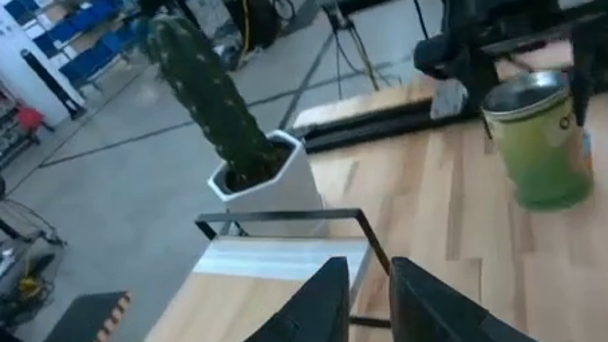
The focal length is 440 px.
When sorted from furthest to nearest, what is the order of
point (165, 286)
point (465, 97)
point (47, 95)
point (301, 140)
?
point (47, 95), point (165, 286), point (301, 140), point (465, 97)

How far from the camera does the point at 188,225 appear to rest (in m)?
2.637

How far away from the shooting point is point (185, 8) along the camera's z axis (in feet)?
15.275

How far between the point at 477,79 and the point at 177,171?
3141 mm

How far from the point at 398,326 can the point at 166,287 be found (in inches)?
92.38

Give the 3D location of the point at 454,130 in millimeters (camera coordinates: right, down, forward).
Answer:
(241, -63, 683)

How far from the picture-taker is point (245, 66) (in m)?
4.610

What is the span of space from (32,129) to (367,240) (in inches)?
247.90

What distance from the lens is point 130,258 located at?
2.654 meters

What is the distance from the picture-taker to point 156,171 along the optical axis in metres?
3.512

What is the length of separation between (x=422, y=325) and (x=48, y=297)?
10.518 ft

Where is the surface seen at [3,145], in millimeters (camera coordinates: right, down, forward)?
(-3586, -294, 5396)

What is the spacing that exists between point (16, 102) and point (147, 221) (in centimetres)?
378.6

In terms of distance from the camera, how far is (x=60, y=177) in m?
4.473

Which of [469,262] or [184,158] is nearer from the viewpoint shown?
[469,262]

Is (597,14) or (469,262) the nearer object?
(597,14)

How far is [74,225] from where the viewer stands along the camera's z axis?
11.187 feet

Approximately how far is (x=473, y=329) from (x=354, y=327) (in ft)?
1.469

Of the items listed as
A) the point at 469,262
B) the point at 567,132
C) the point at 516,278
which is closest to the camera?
the point at 567,132

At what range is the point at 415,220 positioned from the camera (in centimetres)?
57.0

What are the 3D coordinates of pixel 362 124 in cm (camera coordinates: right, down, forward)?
(11.0, -8.6, 81.1)

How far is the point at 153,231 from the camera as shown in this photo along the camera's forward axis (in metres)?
2.777

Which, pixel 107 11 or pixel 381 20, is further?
pixel 107 11
